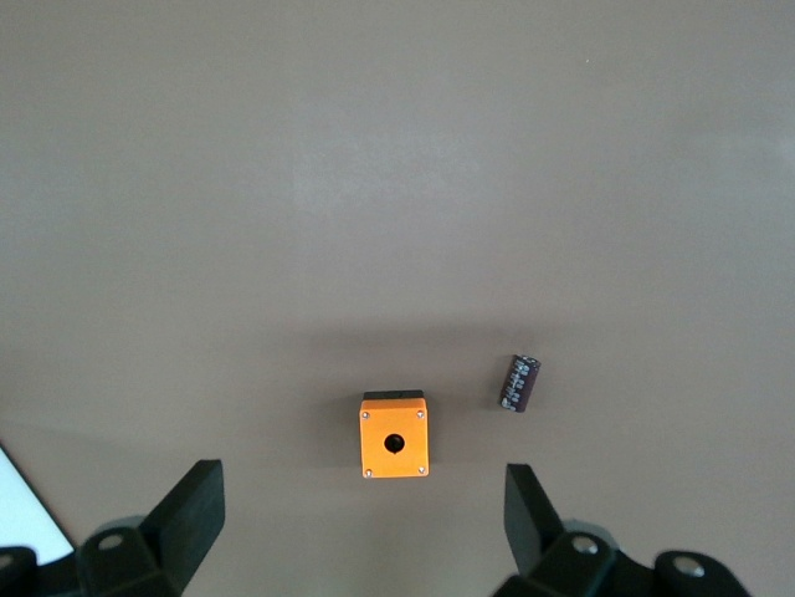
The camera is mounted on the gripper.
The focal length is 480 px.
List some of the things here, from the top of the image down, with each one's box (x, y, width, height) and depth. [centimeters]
1. black cylindrical capacitor: [501, 354, 39, 59], 54.2 cm
2. orange box: [359, 391, 71, 88], 53.8 cm

